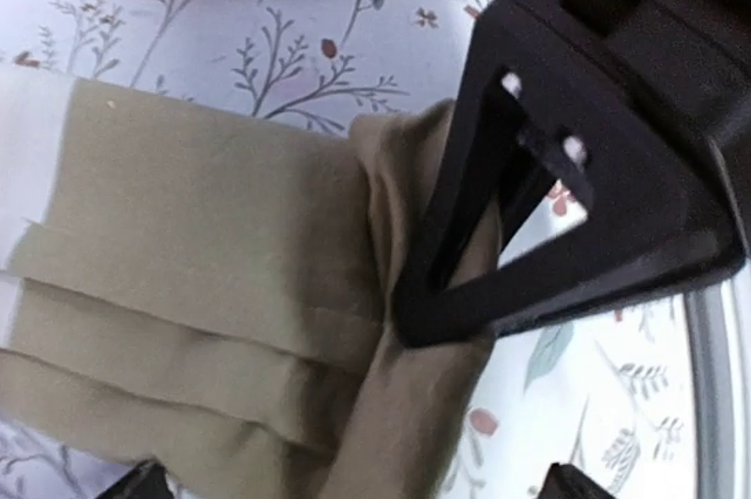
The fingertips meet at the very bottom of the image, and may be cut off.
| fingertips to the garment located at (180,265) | left 1.6 inches, up 1.6 inches, forward 1.3 inches |
